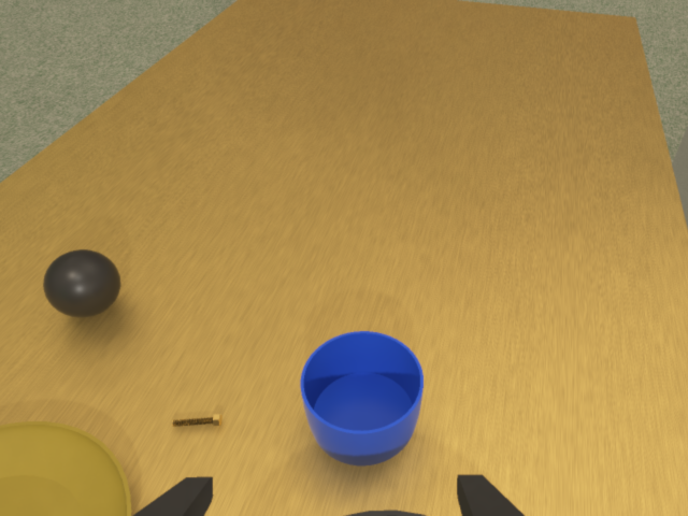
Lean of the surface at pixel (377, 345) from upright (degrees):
1
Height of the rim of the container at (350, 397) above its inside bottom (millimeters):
44
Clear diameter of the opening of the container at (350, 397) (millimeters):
79
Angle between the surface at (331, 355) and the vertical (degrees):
2
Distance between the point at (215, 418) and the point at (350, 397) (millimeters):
98
